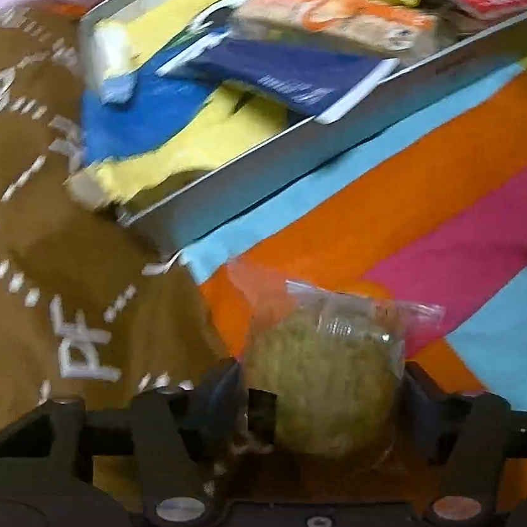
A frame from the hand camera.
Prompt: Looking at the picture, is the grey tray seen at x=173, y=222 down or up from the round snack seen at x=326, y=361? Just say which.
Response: up

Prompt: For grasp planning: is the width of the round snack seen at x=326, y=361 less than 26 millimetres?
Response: no

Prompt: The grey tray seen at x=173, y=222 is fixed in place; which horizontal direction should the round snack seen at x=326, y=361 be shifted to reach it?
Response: left

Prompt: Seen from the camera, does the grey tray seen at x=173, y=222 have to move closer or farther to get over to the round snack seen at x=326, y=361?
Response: closer

